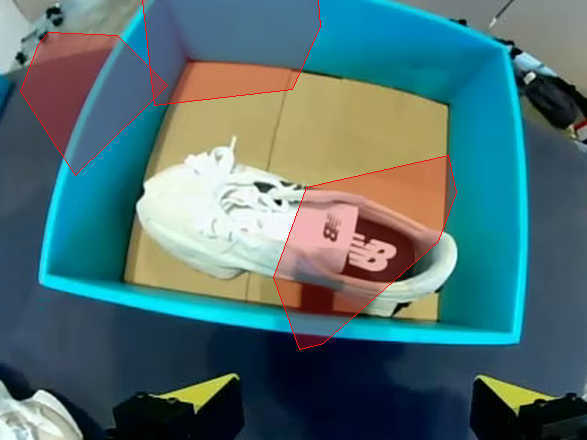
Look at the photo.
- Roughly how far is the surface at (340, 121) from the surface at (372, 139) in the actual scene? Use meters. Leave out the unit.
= 0.044
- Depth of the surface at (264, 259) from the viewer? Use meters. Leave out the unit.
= 0.240
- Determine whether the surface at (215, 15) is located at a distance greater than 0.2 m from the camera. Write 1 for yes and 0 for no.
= 1
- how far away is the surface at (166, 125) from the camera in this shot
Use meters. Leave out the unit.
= 0.359
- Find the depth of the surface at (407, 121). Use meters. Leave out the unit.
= 0.371
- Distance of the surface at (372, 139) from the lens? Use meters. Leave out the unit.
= 0.364
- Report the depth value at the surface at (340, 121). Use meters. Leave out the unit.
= 0.367
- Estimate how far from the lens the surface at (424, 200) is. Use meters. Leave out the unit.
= 0.350
